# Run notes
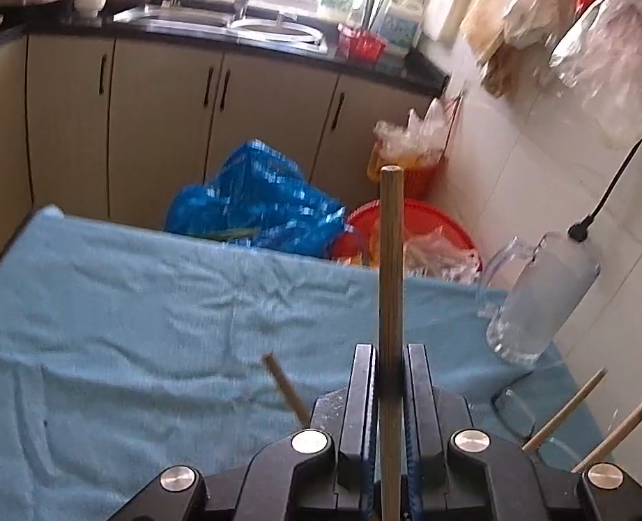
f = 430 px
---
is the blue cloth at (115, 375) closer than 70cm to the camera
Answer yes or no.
Yes

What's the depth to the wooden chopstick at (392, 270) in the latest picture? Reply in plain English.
From where the picture was taken, the wooden chopstick at (392, 270) in the latest picture is about 11cm away.

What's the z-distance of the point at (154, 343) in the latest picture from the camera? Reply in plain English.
In camera coordinates, the point at (154, 343) in the latest picture has a depth of 38cm.

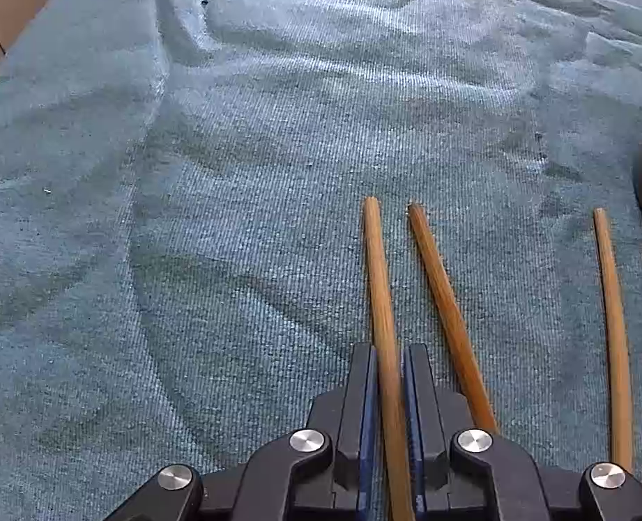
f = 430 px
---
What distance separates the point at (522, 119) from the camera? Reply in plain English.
The point at (522, 119) sits 17cm from the camera.

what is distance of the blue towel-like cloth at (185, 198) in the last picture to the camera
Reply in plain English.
From where the picture was taken, the blue towel-like cloth at (185, 198) in the last picture is about 15cm away.

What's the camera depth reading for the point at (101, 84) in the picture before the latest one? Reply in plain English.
From the lens, the point at (101, 84) in the picture before the latest one is about 118cm away.

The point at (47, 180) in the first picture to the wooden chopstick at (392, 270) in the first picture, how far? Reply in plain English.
The distance separating the point at (47, 180) in the first picture and the wooden chopstick at (392, 270) in the first picture is roughly 167cm.

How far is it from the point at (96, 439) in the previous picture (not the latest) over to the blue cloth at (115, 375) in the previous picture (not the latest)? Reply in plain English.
Between the point at (96, 439) in the previous picture (not the latest) and the blue cloth at (115, 375) in the previous picture (not the latest), the distance is 7cm.

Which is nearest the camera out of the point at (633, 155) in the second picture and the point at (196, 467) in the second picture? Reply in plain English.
Between the point at (196, 467) in the second picture and the point at (633, 155) in the second picture, the nearer to the camera turns out to be the point at (196, 467) in the second picture.

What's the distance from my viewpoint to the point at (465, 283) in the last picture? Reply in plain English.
The z-distance from the camera to the point at (465, 283) in the last picture is 14cm.

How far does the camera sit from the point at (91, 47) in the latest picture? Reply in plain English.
By my estimate, the point at (91, 47) in the latest picture is 19cm from the camera.

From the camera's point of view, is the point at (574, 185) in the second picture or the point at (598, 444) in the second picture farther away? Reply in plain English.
Of the point at (598, 444) in the second picture and the point at (574, 185) in the second picture, the camera is farther from the point at (574, 185) in the second picture.

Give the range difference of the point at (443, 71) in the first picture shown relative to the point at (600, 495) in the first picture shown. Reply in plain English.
Measured from the camera, the point at (443, 71) in the first picture shown sits behind the point at (600, 495) in the first picture shown by 123cm.

